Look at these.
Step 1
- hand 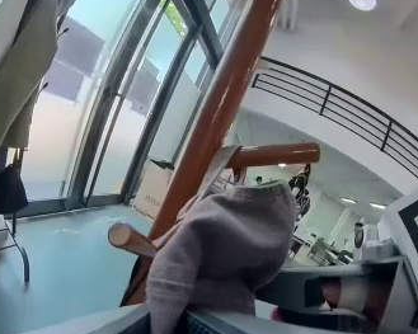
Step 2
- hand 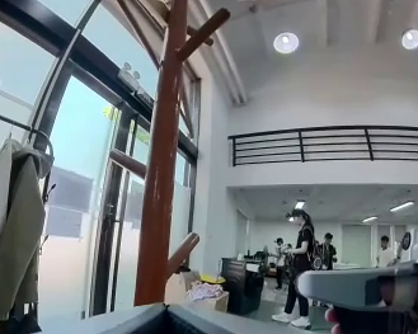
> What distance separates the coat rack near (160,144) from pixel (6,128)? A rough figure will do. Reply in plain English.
The segment joining the coat rack near (160,144) and pixel (6,128) has a length of 1.3 meters.
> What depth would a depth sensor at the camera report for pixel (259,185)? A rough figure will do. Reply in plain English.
The range from the camera to pixel (259,185) is 4.1 meters.
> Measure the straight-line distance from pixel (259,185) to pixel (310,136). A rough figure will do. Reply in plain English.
The real-world distance between pixel (259,185) and pixel (310,136) is approximately 1.6 meters.
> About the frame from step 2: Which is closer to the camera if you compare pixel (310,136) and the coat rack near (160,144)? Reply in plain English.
Between pixel (310,136) and the coat rack near (160,144), the one more in the foreground is the coat rack near (160,144).
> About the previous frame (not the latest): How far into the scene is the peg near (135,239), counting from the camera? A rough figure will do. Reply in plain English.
Seen from the camera, the peg near (135,239) lies at a depth of 0.1 meters.
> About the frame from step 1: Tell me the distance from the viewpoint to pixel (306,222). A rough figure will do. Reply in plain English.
Relative to the camera, pixel (306,222) sits at a depth of 6.4 meters.
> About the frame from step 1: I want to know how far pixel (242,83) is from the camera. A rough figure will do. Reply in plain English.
The camera sees pixel (242,83) at a depth of 0.2 meters.
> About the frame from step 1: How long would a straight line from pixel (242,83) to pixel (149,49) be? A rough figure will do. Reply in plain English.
The Euclidean distance from pixel (242,83) to pixel (149,49) measures 1.9 meters.
